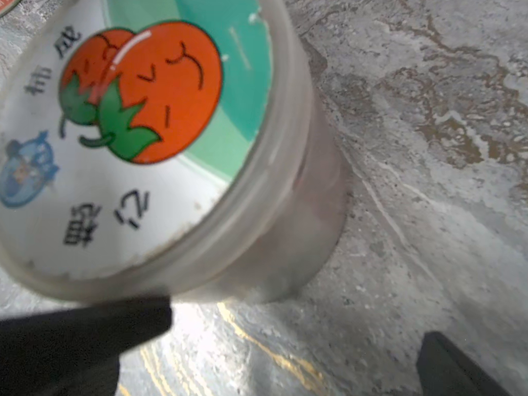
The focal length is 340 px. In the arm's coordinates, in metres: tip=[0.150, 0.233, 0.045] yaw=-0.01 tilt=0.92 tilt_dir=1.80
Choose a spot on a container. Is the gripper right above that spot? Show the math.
Container: at (162, 176)
Going straight down, the gripper lands at: (306, 345)
Offset right in the picture ~ -0.009 m
Offset up in the picture ~ 0.033 m
Picture right, in the arm's axes = (cos(yaw), sin(yaw)) = (cos(-0.01), sin(-0.01)) = (1.000, -0.010)
Picture up, in the arm's axes = (-sin(yaw), cos(yaw)) = (0.010, 1.000)
Move = offset right * picture right + offset up * picture up = -0.009 * (1.000, -0.010) + 0.033 * (0.010, 1.000) = (-0.009, 0.033) m
Goal = tip + move = (0.150, 0.233) + (-0.009, 0.033) = (0.141, 0.266) m
Length of the move = sqrt((-0.009)**2 + 0.033**2) = 0.034 m
Lined up (within 0.02 m)? 0.034 >= 0.02, so no
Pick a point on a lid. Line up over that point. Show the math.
Lid: at (132, 106)
Going straight down, the gripper lands at: (306, 345)
Offset right in the picture ~ -0.018 m
Offset up in the picture ~ 0.050 m
Picture right, in the arm's axes = (cos(yaw), sin(yaw)) = (cos(-0.01), sin(-0.01)) = (1.000, -0.010)
Picture up, in the arm's axes = (-sin(yaw), cos(yaw)) = (0.010, 1.000)
Move = offset right * picture right + offset up * picture up = -0.018 * (1.000, -0.010) + 0.050 * (0.010, 1.000) = (-0.017, 0.050) m
Goal = tip + move = (0.150, 0.233) + (-0.017, 0.050) = (0.133, 0.283) m
Length of the move = sqrt((-0.017)**2 + 0.050**2) = 0.053 m
Lined up before moving (within 0.02 m)? 0.053 >= 0.02, so no
